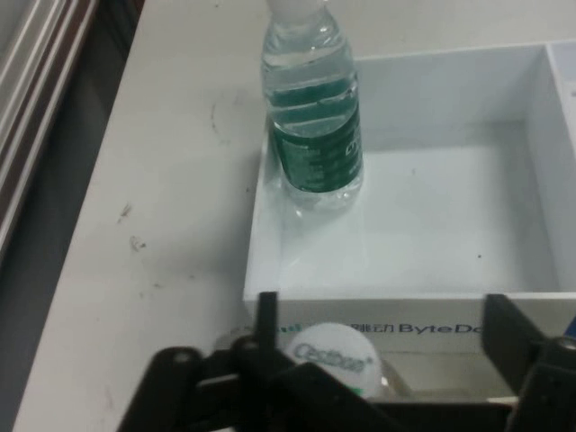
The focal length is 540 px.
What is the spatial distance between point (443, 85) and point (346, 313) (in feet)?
0.668

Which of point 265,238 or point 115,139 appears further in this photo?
point 115,139

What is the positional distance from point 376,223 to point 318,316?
4.69 inches

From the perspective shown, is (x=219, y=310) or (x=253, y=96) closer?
(x=219, y=310)

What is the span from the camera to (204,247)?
1.405 feet

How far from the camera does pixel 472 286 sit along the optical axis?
14.67 inches

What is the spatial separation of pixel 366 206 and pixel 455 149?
3.45 inches

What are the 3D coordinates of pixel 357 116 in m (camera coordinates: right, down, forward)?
(0.046, -0.065, 0.359)

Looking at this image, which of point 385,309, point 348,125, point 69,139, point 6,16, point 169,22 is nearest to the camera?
point 385,309

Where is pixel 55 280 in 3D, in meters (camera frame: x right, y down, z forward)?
(-0.334, 0.093, 0.786)

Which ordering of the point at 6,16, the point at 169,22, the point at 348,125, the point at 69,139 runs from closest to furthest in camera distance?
the point at 348,125 → the point at 169,22 → the point at 6,16 → the point at 69,139

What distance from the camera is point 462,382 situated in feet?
1.114

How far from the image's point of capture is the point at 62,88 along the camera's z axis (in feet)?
2.327

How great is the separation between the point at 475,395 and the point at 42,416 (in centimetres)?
28.4

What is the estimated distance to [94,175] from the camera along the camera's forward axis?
48.9 centimetres

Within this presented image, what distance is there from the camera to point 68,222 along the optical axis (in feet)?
2.713

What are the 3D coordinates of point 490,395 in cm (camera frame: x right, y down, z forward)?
(12.2, 10.9, 33.3)

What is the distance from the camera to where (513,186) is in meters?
0.412

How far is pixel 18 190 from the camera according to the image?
0.608m

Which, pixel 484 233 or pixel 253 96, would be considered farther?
pixel 253 96

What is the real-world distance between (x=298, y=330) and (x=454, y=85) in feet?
0.726

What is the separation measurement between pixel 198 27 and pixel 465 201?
1.135 ft

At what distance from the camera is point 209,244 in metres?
0.429
